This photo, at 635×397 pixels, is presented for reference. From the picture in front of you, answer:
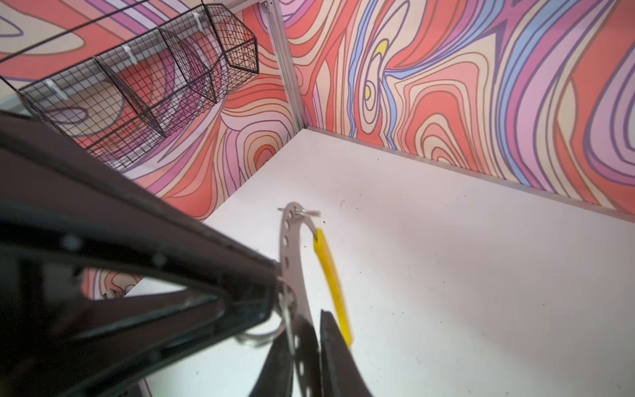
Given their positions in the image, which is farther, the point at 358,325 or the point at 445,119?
the point at 445,119

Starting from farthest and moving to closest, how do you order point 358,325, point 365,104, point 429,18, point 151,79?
point 365,104 → point 151,79 → point 429,18 → point 358,325

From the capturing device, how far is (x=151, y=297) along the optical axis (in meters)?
0.072

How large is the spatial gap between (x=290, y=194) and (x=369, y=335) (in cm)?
36.6

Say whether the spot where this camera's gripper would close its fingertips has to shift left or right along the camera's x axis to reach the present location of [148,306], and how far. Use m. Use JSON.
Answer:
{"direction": "left", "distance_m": 0.048}

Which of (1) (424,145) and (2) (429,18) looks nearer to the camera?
(2) (429,18)

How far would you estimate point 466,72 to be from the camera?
438 mm

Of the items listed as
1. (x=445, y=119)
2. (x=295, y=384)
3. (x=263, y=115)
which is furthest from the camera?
(x=263, y=115)

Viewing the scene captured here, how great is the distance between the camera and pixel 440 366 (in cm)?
32.0

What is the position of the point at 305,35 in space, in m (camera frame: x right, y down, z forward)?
(0.003, -0.426, 0.621)

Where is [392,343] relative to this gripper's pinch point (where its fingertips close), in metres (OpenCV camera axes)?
(0.140, 0.165, 0.255)

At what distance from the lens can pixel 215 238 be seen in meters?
0.066

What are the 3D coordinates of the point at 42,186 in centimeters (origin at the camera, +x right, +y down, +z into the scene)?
(-5.3, -0.2, 4.5)

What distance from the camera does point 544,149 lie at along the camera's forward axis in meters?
0.428

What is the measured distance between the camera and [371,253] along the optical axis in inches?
17.77

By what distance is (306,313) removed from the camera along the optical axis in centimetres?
9.0

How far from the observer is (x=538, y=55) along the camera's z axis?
363mm

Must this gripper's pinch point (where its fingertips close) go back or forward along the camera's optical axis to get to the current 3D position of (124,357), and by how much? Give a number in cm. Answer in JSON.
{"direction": "back", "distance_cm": 3.9}

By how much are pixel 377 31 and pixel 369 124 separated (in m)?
0.220

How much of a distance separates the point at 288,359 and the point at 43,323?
0.068m

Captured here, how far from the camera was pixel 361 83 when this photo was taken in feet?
1.969

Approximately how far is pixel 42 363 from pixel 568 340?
0.519 metres

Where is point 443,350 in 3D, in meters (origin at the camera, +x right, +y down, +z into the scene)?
(0.207, 0.213, 0.330)

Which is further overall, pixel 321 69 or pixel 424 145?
pixel 321 69

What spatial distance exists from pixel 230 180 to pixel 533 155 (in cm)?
75.0

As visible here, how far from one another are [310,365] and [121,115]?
1.886 feet

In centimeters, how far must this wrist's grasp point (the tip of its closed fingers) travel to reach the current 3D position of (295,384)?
9.2
